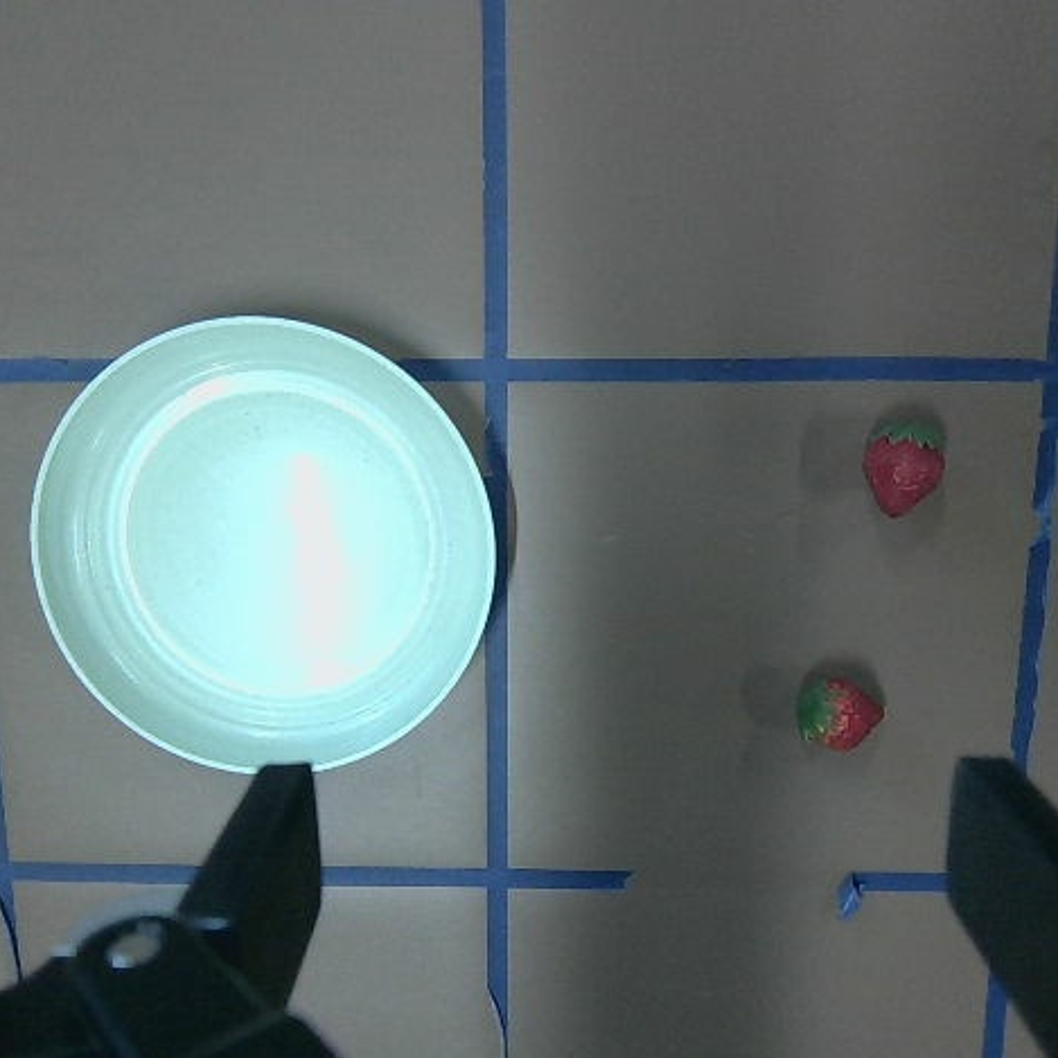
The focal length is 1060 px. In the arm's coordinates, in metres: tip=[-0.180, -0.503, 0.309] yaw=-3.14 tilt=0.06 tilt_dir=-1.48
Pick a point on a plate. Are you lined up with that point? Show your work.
Plate: at (262, 547)
Going straight down, the gripper lands at: (601, 519)
Gap right in the picture: about -0.149 m
Gap up in the picture: about -0.010 m
Picture right, in the arm's axes = (cos(yaw), sin(yaw)) = (cos(-3.14), sin(-3.14)) = (-1.000, -0.002)
Picture up, in the arm's axes = (-sin(yaw), cos(yaw)) = (0.002, -1.000)
Move = gap right * picture right + gap up * picture up = -0.149 * (-1.000, -0.002) + (-0.010) * (0.002, -1.000) = (0.149, 0.010) m
Goal = tip + move = (-0.180, -0.503) + (0.149, 0.010) = (-0.031, -0.493) m
Length of the move = sqrt(0.149^2 + 0.010^2) = 0.149 m
Lined up (within 0.02 m)? 0.149 >= 0.02, so no
